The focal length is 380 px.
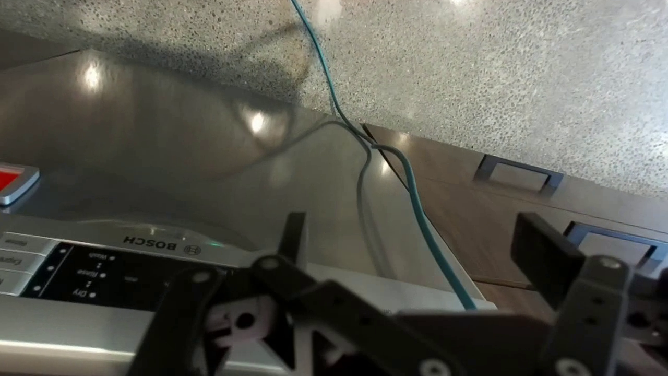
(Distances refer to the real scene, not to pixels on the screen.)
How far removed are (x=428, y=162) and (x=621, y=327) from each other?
71.0cm

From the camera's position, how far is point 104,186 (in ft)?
1.146

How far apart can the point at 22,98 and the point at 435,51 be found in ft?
2.724

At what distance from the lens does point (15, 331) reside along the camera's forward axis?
19.8 cm

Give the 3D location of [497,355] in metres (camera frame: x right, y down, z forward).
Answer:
(0.035, 0.036, 0.082)

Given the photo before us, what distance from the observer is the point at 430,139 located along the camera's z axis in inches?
38.03

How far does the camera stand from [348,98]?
0.976 meters

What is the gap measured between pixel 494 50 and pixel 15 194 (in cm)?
100.9

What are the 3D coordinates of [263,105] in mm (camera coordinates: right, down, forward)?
(-154, -181, 825)

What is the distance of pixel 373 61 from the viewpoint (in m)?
0.942

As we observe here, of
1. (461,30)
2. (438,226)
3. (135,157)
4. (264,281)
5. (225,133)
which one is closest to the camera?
(264,281)

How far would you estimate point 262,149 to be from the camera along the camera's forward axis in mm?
567

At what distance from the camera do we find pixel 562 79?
1040 millimetres

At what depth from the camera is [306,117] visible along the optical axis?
2.748 ft

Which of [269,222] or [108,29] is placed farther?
[108,29]

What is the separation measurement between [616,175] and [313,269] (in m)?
1.296

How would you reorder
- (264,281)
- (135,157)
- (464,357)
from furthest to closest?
(135,157) > (264,281) > (464,357)

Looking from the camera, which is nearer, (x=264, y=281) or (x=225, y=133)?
(x=264, y=281)

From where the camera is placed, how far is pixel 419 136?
1.054 m

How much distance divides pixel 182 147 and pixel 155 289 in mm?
281

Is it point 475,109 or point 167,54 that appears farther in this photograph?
point 475,109

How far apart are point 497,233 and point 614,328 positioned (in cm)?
50.3

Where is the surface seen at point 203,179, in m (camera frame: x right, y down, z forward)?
(-0.146, -0.011, 0.424)
